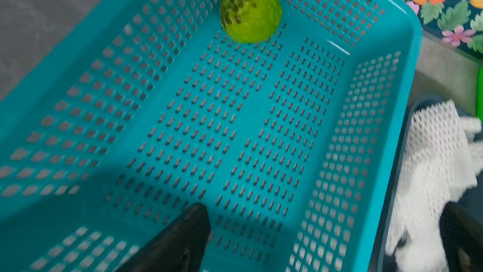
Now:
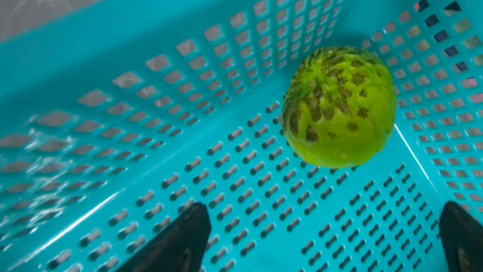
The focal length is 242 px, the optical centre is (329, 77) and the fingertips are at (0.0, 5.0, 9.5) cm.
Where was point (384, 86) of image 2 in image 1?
out of view
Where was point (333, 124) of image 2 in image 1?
[245, 8]
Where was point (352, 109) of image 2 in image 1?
out of view
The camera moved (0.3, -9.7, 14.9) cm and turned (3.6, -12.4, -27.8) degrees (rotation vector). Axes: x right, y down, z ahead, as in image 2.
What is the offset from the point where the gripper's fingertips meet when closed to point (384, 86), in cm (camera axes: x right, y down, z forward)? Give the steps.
Match in image 1: out of view, so can't triangulate
Estimated depth ≈ 13.5 cm
Right of the camera = (x - centre x) × depth / focal length = (384 - 329) × 13.5 / 242 = 3.1 cm
Down from the camera = (y - centre y) × depth / focal length = (86 - 77) × 13.5 / 242 = 0.5 cm
Offset = (right, down, depth) - fingertips = (3.1, 0.5, 13.5) - (0.0, 5.0, 9.5) = (3.1, -4.5, 4.0) cm
Between the fingers? no
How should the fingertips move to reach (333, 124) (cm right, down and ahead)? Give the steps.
Match in image 1: (245, 8)
Lens distortion: small, but non-square pixels can throw off triangulation
Estimated depth ≈ 12.4 cm
Right of the camera = (x - centre x) × depth / focal length = (333 - 329) × 12.4 / 242 = 0.2 cm
Down from the camera = (y - centre y) × depth / focal length = (124 - 77) × 12.4 / 242 = 2.4 cm
Offset = (right, down, depth) - fingertips = (0.2, 2.4, 12.4) - (0.0, 5.0, 9.5) = (0.2, -2.6, 2.9) cm
Between the fingers? no
